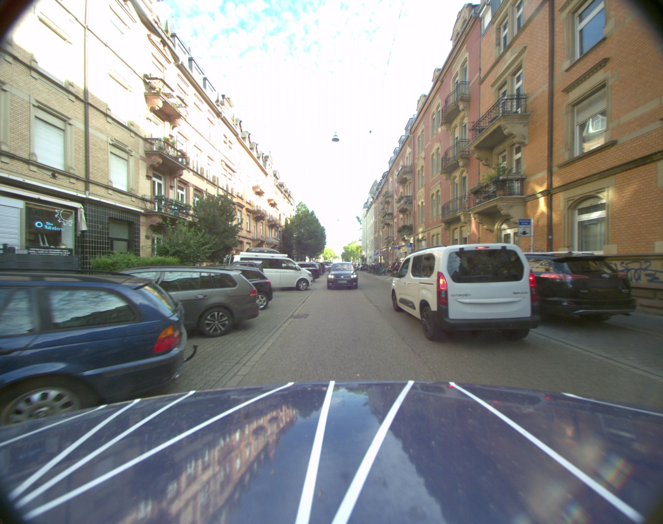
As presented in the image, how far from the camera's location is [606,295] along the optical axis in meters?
4.66

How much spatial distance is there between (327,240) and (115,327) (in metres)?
56.1

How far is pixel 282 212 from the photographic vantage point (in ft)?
156

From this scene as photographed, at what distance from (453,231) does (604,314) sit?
12.9 meters

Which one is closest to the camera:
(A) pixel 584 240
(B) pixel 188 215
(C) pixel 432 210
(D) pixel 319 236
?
(A) pixel 584 240

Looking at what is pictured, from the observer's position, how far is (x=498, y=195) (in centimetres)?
1037

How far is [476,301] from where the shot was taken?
12.7 ft

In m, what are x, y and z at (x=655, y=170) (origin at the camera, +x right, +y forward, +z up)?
(8.36, 6.04, 2.44)

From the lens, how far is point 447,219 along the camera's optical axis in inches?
619

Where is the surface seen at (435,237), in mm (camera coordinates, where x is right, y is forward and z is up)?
(8938, 20249, 2375)

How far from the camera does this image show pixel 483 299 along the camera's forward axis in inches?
153

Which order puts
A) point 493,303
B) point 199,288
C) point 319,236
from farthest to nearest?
point 319,236, point 199,288, point 493,303

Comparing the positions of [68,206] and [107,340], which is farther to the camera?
[68,206]

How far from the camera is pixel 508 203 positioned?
9981mm

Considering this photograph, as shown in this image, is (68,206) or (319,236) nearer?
(68,206)

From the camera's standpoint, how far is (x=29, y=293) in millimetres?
2350

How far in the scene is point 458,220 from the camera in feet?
51.5

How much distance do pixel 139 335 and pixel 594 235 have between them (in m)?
12.5

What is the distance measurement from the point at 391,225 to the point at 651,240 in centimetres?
3111

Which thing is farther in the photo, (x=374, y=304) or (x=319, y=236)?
(x=319, y=236)

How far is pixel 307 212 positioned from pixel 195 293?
41.1 meters

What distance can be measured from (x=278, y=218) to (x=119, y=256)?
35.6 meters

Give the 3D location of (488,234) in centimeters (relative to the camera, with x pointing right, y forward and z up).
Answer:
(842, 1258, 162)
